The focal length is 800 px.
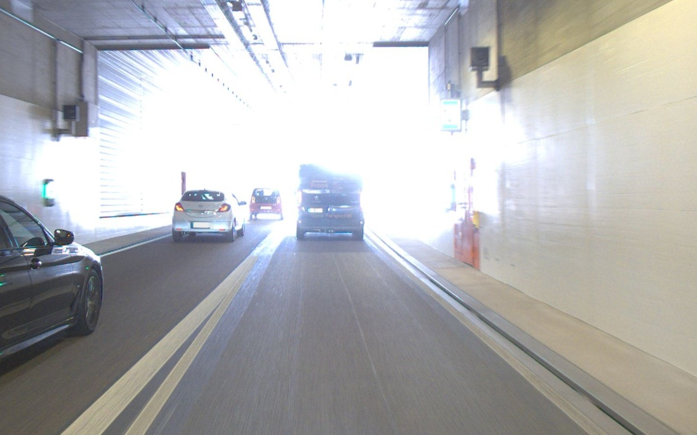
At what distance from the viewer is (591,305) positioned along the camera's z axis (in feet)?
30.0

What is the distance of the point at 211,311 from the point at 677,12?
6053 millimetres

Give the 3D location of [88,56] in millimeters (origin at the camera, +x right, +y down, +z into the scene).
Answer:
(-6611, -3915, 20018)

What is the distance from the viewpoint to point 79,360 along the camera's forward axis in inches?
278

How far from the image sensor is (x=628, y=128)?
7.93 metres

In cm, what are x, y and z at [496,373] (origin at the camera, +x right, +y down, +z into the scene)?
(122, 122, 667)

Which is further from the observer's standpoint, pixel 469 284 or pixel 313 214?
pixel 313 214

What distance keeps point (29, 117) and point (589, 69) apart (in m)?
11.6

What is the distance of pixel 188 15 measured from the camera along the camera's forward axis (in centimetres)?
1695

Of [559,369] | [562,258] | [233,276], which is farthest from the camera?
[233,276]

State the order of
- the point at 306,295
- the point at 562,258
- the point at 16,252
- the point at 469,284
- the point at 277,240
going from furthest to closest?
the point at 277,240 → the point at 469,284 → the point at 306,295 → the point at 562,258 → the point at 16,252

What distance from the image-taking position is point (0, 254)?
6089mm

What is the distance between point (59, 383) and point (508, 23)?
8735mm

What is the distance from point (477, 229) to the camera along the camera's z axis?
592 inches

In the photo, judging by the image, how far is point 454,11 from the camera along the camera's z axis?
17.0 meters

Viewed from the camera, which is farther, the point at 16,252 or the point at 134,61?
the point at 134,61

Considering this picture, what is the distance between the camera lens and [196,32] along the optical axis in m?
19.0

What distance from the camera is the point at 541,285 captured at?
11.0 meters

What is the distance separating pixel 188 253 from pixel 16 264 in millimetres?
11906

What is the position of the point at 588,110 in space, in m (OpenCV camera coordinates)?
(2.69, -1.15, 8.98)

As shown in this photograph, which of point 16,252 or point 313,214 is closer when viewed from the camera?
point 16,252

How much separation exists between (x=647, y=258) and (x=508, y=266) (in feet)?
16.9

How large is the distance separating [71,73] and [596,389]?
15660 millimetres
